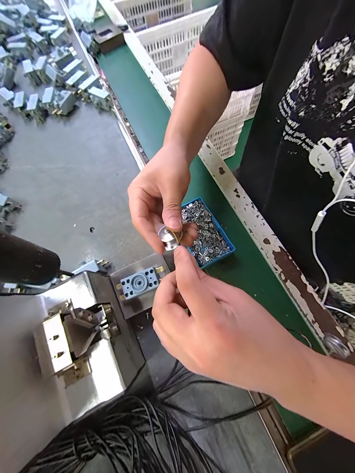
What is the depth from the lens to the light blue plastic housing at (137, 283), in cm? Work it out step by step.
Edge pixels: (116, 289), (163, 268)
Physical span parallel to the image plane ~ 6.8 cm
Span in the image = sqrt((163 - 116)**2 + (289 - 268)**2) = 51 px
Focal length ~ 180 px
Distance from the camera = focal length * physical span / span in the image = 180 * 6.8 / 51 = 24.0 cm
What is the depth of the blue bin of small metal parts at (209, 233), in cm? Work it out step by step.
Edge pixels: (184, 204), (220, 260)
Physical span parallel to the image plane ~ 11.6 cm
Span in the image = sqrt((220 - 184)**2 + (260 - 204)**2) = 67 px
Distance from the camera = focal length * physical span / span in the image = 180 * 11.6 / 67 = 31.2 cm
